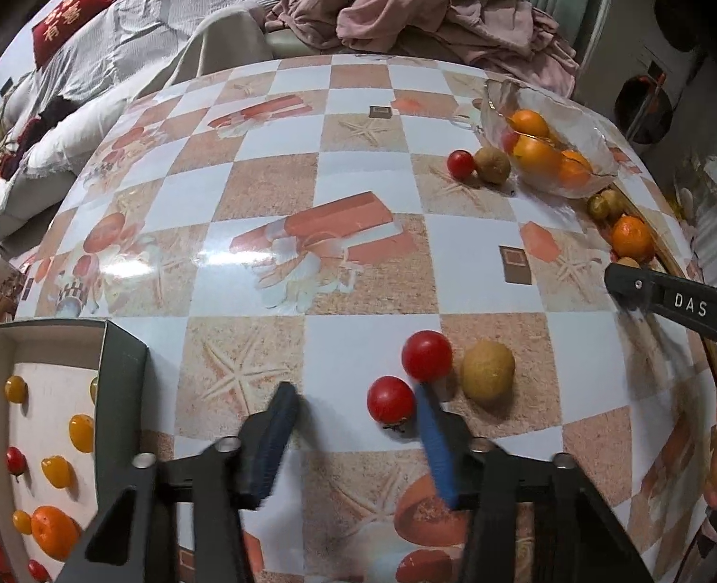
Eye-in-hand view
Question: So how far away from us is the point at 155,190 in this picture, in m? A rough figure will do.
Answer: around 0.19 m

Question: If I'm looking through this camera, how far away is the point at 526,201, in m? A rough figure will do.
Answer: around 0.18 m

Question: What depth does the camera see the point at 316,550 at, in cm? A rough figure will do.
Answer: around 9 cm

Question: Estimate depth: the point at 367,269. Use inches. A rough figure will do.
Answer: around 6 in

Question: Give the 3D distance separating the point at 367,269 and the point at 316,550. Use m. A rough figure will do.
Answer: around 0.14 m

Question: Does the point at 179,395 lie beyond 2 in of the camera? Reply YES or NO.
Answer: YES

